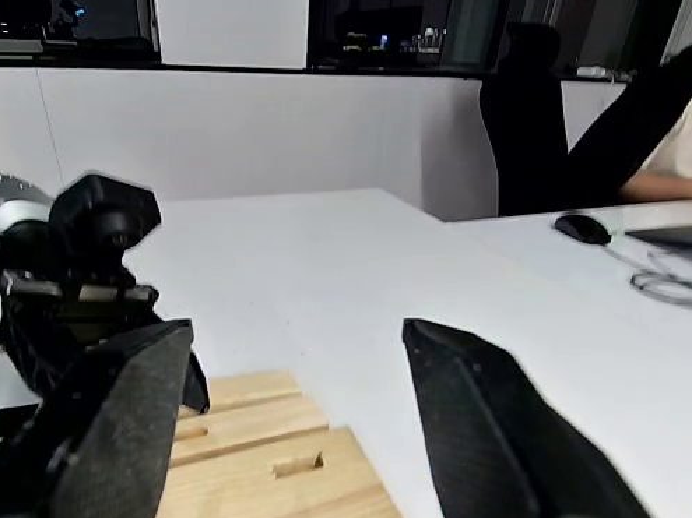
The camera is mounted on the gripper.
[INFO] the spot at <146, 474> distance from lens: 7.0 cm.
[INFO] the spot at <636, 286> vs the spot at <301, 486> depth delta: 36.1 cm.
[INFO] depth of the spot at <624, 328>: 50.5 cm.
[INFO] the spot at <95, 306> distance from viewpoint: 23.9 cm.
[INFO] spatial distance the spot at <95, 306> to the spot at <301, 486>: 16.4 cm.
